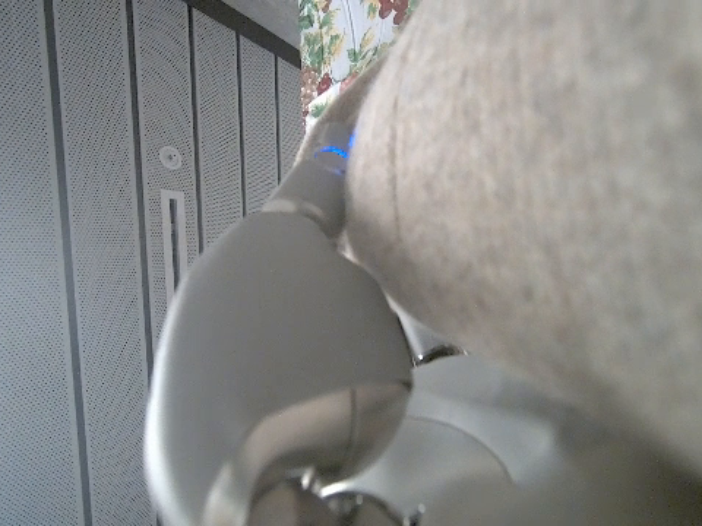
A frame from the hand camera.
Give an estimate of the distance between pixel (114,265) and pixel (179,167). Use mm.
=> Best guess: 387 mm.
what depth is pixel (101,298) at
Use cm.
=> Maybe 100.8 cm.
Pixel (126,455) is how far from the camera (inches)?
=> Roughly 41.0 in from the viewpoint.
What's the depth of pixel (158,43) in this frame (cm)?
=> 116.0 cm from the camera.
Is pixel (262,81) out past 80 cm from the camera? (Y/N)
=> Y.
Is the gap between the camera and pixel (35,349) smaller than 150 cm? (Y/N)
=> Y.
